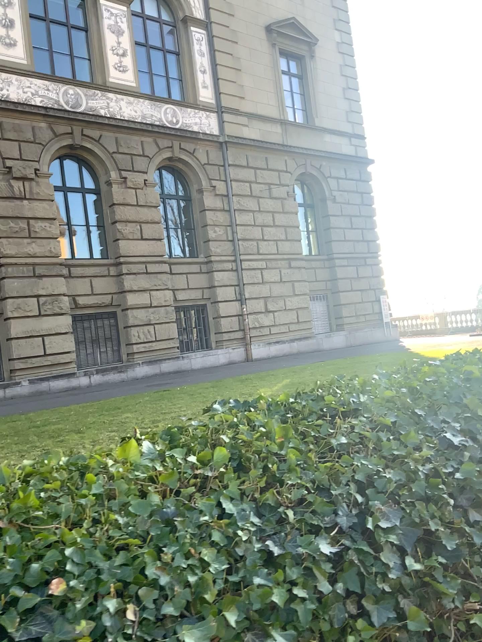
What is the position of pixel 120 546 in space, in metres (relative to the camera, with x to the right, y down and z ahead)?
(-0.24, 0.47, 1.08)

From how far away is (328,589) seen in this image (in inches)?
44.4

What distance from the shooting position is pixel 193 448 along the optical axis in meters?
1.51

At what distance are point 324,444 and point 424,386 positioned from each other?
2.42ft

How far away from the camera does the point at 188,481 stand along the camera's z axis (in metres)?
1.37

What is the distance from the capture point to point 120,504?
3.97ft

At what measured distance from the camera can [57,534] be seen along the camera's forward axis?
43.1 inches

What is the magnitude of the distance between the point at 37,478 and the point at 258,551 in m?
0.56

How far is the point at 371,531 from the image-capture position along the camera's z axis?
132cm

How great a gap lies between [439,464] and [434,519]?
21 cm

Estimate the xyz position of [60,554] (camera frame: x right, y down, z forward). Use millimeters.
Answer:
(-353, 473, 1049)

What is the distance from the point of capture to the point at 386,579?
1192mm

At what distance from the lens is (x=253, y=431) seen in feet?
5.38

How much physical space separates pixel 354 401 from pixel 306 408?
0.21m

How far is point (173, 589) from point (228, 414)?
2.74 ft

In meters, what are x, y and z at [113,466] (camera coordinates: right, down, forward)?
(-0.33, 0.40, 1.39)

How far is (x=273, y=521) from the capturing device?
127 centimetres
